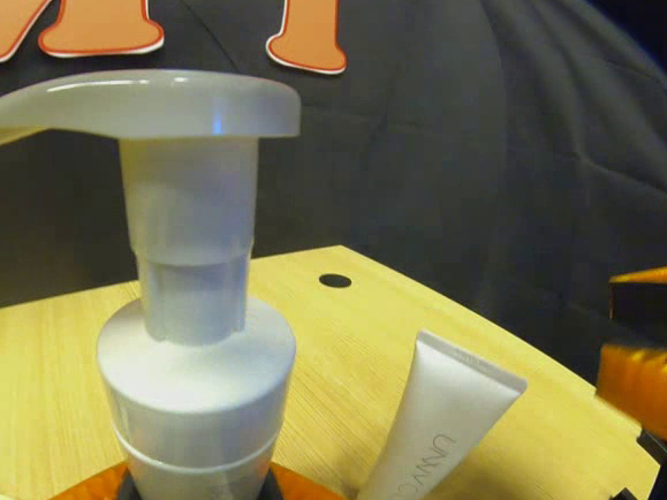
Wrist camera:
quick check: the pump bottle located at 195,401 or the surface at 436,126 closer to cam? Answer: the pump bottle located at 195,401
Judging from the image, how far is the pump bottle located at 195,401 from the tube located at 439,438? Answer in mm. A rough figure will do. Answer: around 148 mm
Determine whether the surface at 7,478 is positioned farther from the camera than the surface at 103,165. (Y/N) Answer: N
